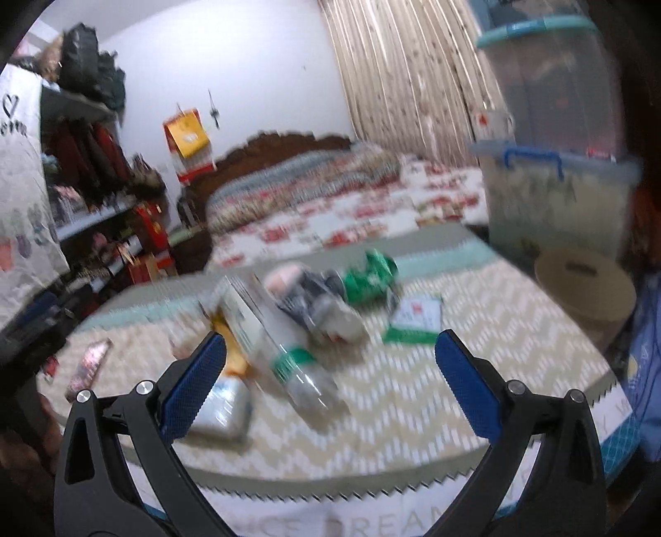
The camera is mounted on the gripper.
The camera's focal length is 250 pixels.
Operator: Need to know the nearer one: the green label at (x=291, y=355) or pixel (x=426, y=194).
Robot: Closer: the green label at (x=291, y=355)
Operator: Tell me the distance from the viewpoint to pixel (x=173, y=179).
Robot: It's about 203 cm away.
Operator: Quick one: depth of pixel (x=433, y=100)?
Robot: Approximately 127 cm.
